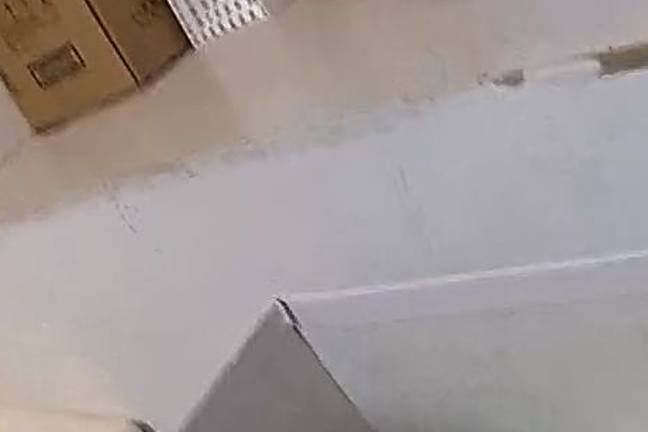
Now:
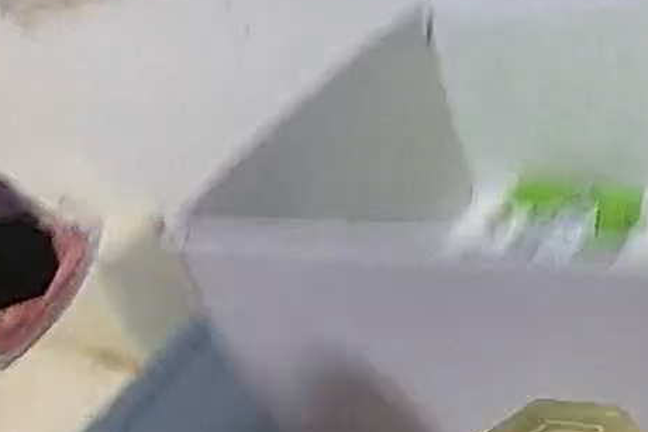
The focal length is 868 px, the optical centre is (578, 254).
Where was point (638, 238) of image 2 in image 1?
out of view
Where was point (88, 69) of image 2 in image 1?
[26, 290]
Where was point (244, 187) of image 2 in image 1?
out of view
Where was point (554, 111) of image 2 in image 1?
[468, 397]
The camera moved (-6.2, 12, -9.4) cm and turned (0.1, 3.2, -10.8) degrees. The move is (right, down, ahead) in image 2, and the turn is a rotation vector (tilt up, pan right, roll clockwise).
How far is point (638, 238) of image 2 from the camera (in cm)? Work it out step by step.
Same point in image 1: out of view, so can't triangulate
Estimated depth ≈ 42.4 cm
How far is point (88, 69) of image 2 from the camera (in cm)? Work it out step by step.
Same point in image 1: (26, 290)
Lens distortion: too large to triangulate
Estimated depth ≈ 76.7 cm
